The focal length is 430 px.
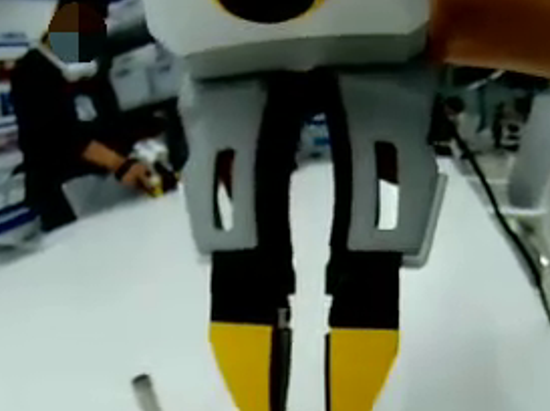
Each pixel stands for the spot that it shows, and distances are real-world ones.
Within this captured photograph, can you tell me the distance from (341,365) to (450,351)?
213 millimetres

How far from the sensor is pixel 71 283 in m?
0.603

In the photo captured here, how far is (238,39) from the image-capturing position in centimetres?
11.5

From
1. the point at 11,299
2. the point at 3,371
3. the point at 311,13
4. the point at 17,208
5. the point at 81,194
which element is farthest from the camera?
the point at 17,208

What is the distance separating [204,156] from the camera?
0.138 m

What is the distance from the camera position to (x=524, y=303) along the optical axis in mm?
343

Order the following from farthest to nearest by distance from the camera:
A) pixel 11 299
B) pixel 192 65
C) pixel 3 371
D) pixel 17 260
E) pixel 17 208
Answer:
pixel 17 208
pixel 17 260
pixel 11 299
pixel 3 371
pixel 192 65

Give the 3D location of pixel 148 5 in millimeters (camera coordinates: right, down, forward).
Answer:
(-32, -55, 102)

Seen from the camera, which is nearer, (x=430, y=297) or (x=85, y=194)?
(x=430, y=297)

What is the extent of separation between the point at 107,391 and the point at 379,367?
26.0cm

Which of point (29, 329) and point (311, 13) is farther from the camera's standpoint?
point (29, 329)

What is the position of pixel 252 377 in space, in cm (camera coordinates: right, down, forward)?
(-0.7, 5.1, 12.1)

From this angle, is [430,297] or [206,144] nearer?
[206,144]

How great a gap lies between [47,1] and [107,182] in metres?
2.015

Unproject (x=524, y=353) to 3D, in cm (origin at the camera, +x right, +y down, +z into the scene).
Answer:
(18.8, 9.9, 26.5)

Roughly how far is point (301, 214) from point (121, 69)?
2.515 m

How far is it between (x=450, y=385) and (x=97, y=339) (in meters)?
0.329

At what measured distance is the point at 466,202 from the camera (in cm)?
76.9

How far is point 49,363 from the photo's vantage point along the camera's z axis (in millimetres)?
350

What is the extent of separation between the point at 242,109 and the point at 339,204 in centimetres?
4.4

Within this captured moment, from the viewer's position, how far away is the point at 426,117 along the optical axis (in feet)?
0.408

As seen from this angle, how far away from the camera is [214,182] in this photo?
0.136m

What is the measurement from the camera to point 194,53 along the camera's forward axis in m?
0.122
